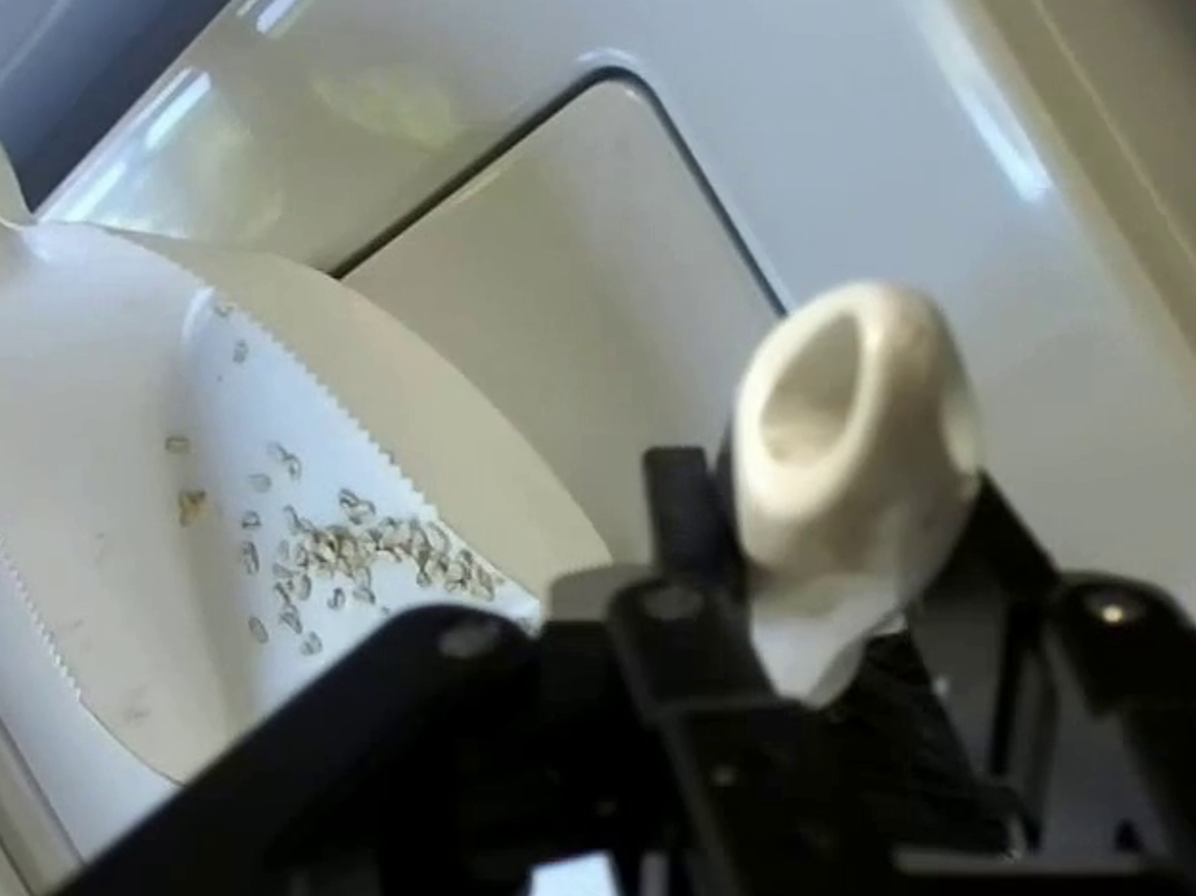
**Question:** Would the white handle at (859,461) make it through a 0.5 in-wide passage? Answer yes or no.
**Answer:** no

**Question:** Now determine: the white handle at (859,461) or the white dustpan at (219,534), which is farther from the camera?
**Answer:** white dustpan

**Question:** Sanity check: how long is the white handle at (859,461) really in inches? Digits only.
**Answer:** 1.5

